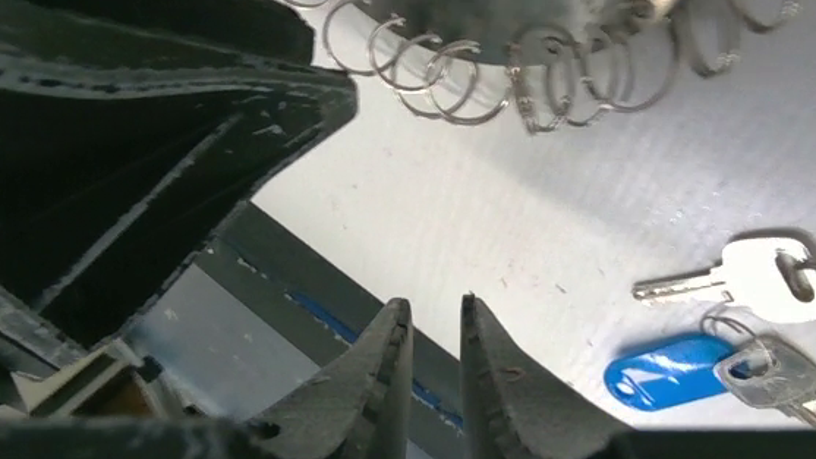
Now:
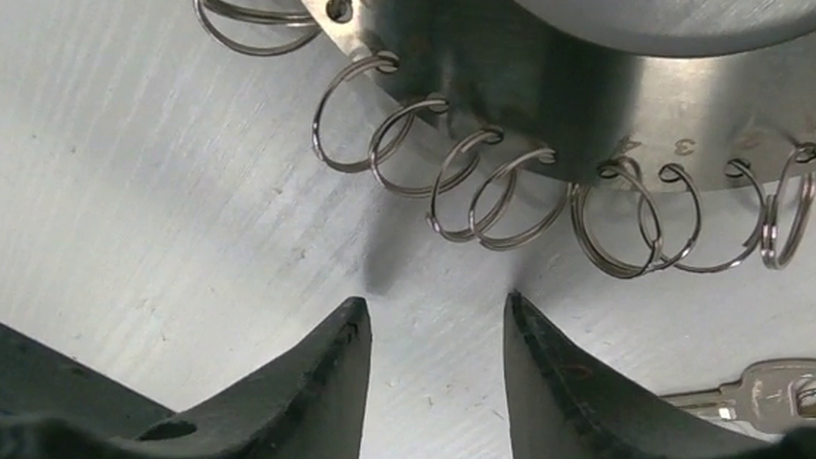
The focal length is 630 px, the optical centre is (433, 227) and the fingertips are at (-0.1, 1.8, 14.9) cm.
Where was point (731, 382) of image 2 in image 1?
[719, 261]
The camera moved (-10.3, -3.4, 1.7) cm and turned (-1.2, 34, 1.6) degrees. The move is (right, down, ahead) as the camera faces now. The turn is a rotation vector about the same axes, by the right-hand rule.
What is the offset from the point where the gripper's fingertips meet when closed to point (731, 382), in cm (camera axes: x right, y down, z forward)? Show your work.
Match in image 1: (719, 261)
Lens distortion: small
Without the rotation = (719, 261) rotated by (1.2, -34, -1.6) degrees = (327, 243)
Disparity in x = 327 − 731 = -404 px
Pixels from centre = 327 − 433 = -106 px
Depth = (focal length × move right − pixels from centre × move ahead) ÷ disparity = (630 × (-10.3) − (-106) × 1.7) ÷ (-404) = (-6489 − (-180.2)) ÷ (-404) = -6308.8 ÷ (-404) = 15.6 cm
Right of the camera = (x − centre x) × depth ÷ focal length = (731 − 433) × 15.6 ÷ 630 = 7.4 cm
Down from the camera = (y − centre y) × depth ÷ focal length = (382 − 227) × 15.6 ÷ 630 = 3.8 cm
From the fingertips = (right, down, depth) − fingertips = (7.4, 3.8, 15.6) − (-0.1, 1.8, 14.9) = (7.5, 2.0, 0.7) cm
Between the fingers? no
